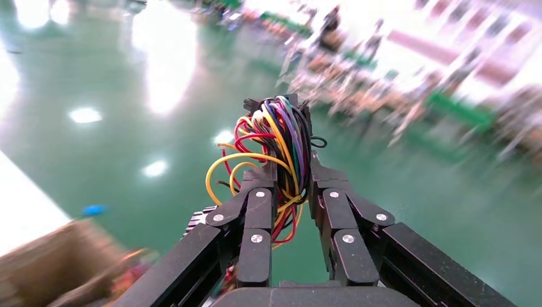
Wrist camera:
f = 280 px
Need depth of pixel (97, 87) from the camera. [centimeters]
248.2
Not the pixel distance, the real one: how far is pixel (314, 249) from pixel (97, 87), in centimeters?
231.4
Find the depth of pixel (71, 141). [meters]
1.854
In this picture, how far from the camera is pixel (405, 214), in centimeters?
257.3
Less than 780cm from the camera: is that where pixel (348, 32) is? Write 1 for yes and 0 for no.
1
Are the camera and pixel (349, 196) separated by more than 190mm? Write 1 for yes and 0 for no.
0
